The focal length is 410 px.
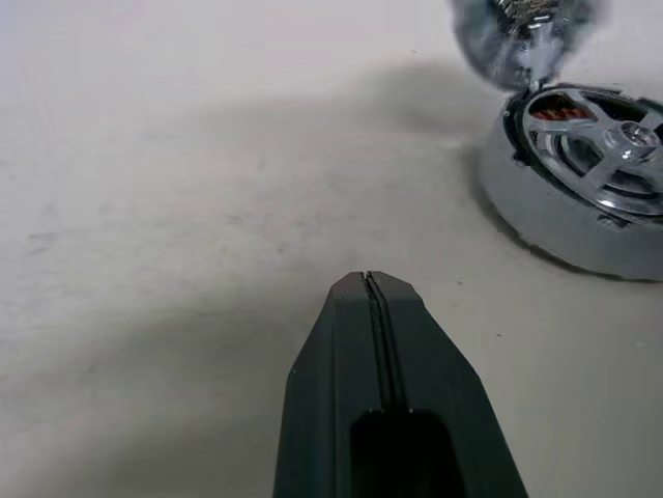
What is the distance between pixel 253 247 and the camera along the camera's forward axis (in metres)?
0.14

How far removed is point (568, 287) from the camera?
13.3 centimetres

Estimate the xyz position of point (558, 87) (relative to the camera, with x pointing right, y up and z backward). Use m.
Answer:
(0.091, 0.064, -0.159)

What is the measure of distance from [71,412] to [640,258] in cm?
16.9

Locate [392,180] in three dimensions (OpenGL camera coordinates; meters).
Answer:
(0.025, 0.028, -0.166)

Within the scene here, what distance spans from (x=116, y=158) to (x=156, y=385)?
0.11 m

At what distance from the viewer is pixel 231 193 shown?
0.510 feet

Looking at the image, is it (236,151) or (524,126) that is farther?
(236,151)

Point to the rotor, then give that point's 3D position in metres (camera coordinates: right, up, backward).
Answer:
(597, 135), at (0.094, 0.040, -0.141)

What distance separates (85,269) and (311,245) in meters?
0.07

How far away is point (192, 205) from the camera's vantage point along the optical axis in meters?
0.15

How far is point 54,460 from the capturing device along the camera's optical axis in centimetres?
8.9

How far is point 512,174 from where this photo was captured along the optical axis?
0.14 meters

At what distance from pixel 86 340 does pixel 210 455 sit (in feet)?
0.17

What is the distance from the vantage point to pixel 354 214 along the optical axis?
0.495 feet

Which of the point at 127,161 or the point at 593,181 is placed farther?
the point at 127,161

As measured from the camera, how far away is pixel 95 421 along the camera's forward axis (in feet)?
0.31

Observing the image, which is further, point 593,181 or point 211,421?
point 593,181
